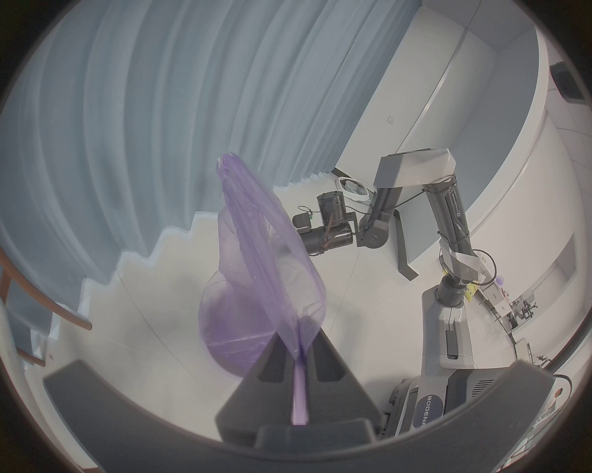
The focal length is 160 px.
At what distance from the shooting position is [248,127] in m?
0.61

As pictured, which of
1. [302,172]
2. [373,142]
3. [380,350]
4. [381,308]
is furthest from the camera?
[373,142]

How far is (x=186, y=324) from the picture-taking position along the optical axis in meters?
0.43

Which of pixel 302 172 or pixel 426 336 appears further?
pixel 302 172

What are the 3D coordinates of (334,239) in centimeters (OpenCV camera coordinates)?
(8.2, 0.5, 33.0)

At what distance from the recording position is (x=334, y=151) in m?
1.66

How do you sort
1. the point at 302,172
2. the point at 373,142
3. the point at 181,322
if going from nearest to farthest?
the point at 181,322, the point at 302,172, the point at 373,142

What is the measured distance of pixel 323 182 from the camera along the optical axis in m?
1.71

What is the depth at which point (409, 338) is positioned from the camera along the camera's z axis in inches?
27.68

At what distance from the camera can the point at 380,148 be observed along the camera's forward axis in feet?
5.58

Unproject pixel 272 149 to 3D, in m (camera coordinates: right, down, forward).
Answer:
(-0.134, -0.514, 0.860)

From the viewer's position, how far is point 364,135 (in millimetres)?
1701

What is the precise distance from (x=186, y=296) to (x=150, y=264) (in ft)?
0.68

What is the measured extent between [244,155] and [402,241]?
4.957ft

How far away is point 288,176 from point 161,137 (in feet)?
3.02

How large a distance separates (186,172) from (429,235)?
1504mm

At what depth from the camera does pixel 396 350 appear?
0.63m

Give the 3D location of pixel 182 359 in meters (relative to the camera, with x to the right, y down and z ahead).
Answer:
(-0.347, 0.376, 0.349)

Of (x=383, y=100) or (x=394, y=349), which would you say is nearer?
(x=394, y=349)

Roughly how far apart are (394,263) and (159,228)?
60.26 inches

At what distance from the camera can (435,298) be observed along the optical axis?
1.200 feet

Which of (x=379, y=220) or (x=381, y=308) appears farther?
(x=381, y=308)

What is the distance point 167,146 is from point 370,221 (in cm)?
61.7
